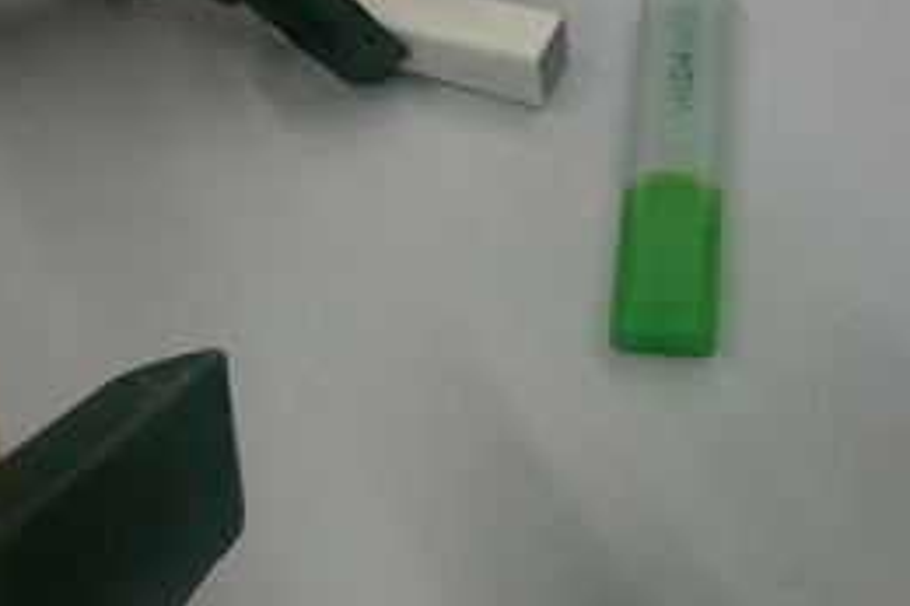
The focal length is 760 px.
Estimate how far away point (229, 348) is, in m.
0.193
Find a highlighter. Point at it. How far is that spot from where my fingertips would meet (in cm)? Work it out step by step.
Where the fingertips would meet: at (597, 372), depth ≈ 11.2 cm
Highlighter: at (673, 173), depth ≈ 18.1 cm
Forward = object depth − fingertip depth = 18.1 − 11.2 = 6.9 cm
Right of the fingertips ≈ 2.4 cm
Down from the fingertips ≈ -4.3 cm
Straight-line distance = √(forward² + right² + down²) = √(6.9² + 2.4² + (-4.3)²) = 8.5 cm
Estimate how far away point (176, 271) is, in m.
0.207
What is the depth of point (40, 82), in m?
0.253
